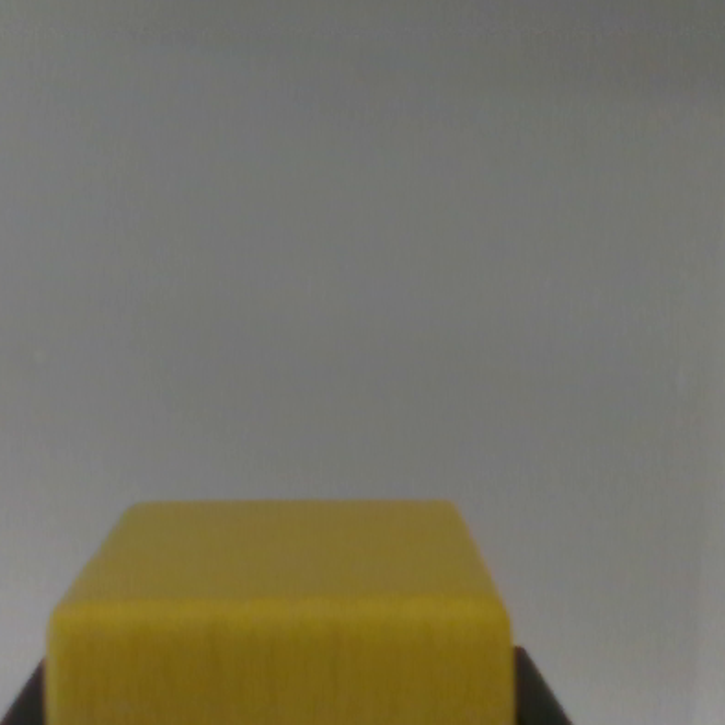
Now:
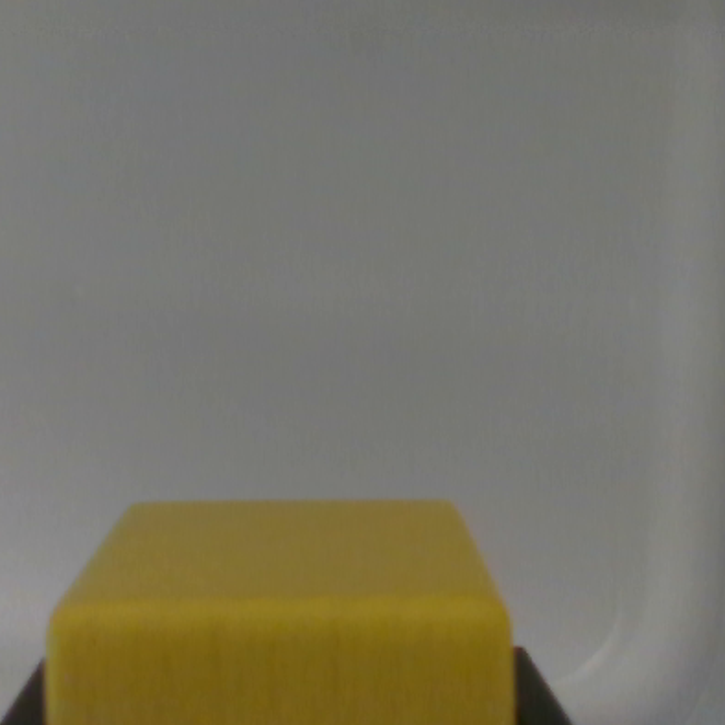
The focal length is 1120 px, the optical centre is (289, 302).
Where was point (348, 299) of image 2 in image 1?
[350, 367]
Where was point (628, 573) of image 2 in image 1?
[674, 690]
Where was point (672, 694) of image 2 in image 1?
out of view
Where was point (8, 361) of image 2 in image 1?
out of view
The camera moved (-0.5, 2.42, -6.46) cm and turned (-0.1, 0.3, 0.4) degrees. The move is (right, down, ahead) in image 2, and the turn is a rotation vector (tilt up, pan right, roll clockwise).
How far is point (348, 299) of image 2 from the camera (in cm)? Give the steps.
In image 1: (350, 367)
Lens distortion: small
With the camera's turn undone = (350, 367) rotated by (0.1, -0.3, -0.4) degrees = (345, 365)
Parallax in y = 365 - 299 = 66 px
Pixels from centre = 365 - 302 = 63 px
Depth = (focal length * move down - pixels from centre * move ahead) / parallax = (1120 * 2.42 - 63 * (-6.46)) / 66 = (2710.4 - (-406.98)) / 66 = 3117.38 / 66 = 47.2 cm
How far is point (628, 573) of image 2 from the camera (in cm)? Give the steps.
In image 1: (674, 690)
Lens distortion: small
With the camera's turn undone = (674, 690) rotated by (0.1, -0.3, -0.4) degrees = (670, 684)
Parallax in y = 684 - 573 = 111 px
Pixels from centre = 684 - 302 = 382 px
Depth = (focal length * move down - pixels from centre * move ahead) / parallax = (1120 * 2.42 - 382 * (-6.46)) / 111 = (2710.4 - (-2467.72)) / 111 = 5178.12 / 111 = 46.6 cm
